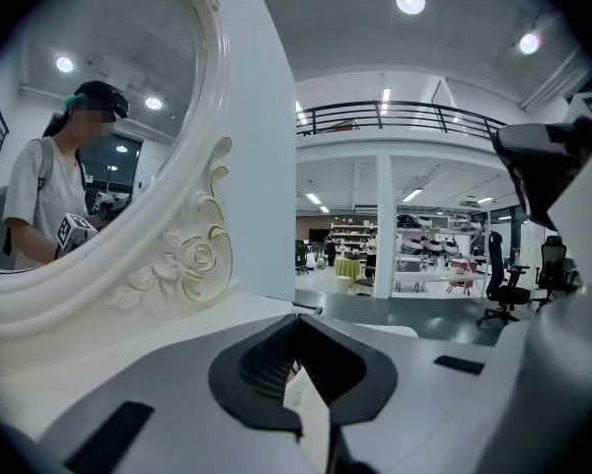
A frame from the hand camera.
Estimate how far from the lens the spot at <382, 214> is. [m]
2.281 m

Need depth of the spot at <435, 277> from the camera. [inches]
106.5 in

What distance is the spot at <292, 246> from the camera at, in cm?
80.4 cm

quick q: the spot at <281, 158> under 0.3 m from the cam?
no

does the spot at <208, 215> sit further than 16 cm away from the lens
yes

